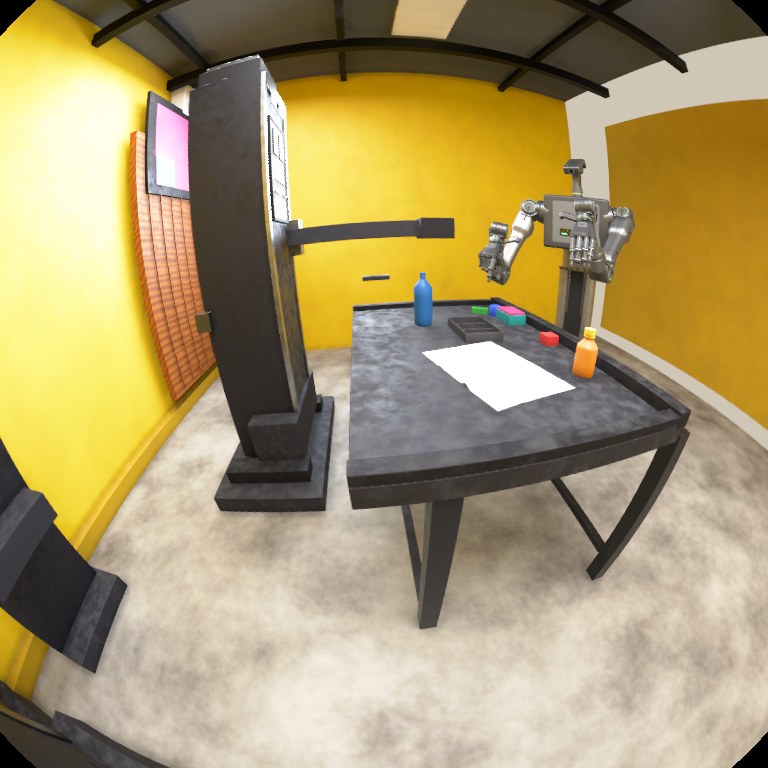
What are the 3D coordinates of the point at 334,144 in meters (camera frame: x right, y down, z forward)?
(-0.461, -2.232, 2.290)

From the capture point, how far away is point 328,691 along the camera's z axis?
0.58m

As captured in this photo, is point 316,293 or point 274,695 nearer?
point 274,695

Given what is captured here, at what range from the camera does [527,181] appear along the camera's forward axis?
253.4 centimetres

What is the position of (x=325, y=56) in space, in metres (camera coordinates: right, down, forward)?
(-0.502, -2.811, 1.581)

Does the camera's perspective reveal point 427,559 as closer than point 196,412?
Yes

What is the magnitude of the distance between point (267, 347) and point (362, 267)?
192.5 centimetres

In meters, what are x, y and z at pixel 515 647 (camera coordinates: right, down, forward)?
(0.411, 0.823, 0.667)

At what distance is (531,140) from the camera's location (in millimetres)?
2319

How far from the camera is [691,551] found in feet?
2.43

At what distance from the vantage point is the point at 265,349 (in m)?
1.22

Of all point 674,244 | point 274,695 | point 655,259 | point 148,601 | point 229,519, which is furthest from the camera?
point 655,259

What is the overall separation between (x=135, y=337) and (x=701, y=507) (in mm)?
3432

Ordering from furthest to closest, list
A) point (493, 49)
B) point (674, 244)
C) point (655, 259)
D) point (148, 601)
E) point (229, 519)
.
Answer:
1. point (655, 259)
2. point (674, 244)
3. point (493, 49)
4. point (229, 519)
5. point (148, 601)

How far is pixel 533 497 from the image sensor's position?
1253mm

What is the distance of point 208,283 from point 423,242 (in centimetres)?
225.0

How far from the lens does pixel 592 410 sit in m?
0.58

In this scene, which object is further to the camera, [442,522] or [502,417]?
[502,417]

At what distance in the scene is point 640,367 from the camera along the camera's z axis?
2.43 m

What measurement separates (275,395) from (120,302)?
1266mm

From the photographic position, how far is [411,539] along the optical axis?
965mm

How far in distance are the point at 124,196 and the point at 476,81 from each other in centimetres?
330.0

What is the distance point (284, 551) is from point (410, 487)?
91.7 cm
